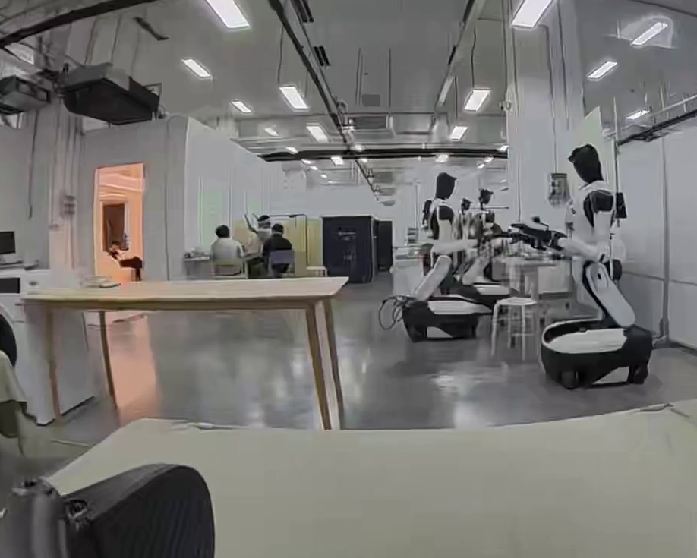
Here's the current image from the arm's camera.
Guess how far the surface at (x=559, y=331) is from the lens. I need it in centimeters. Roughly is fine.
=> Roughly 259 cm.
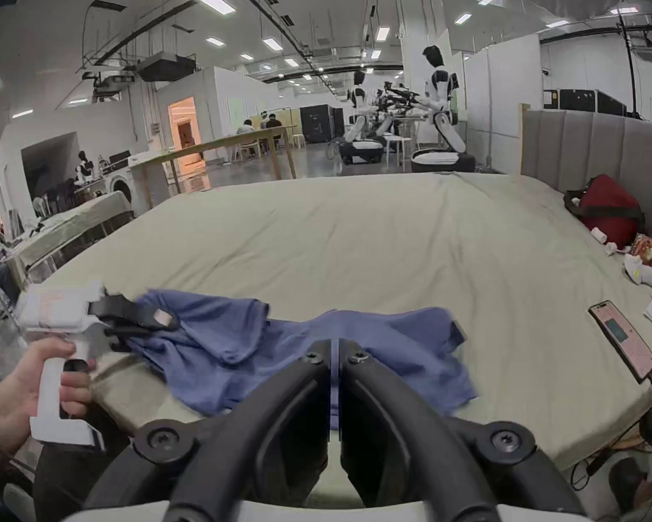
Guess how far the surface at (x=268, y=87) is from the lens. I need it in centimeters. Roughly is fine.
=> Roughly 661 cm.
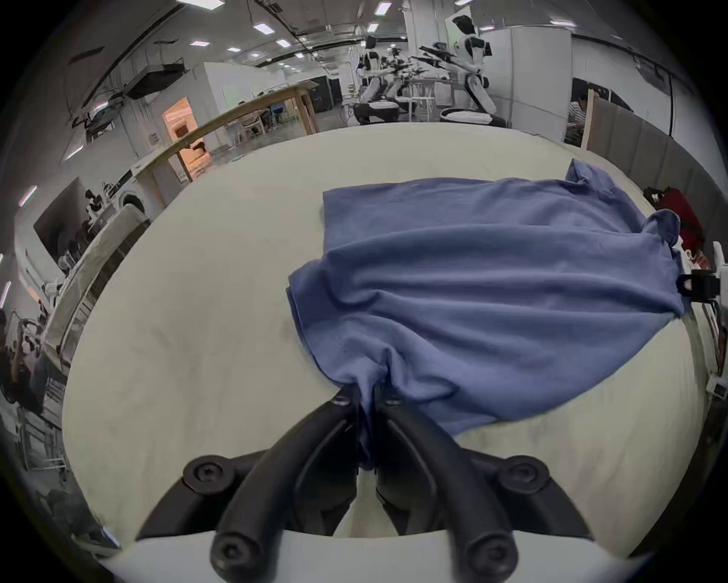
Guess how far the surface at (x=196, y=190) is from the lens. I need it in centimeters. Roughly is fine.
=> Roughly 56 cm.
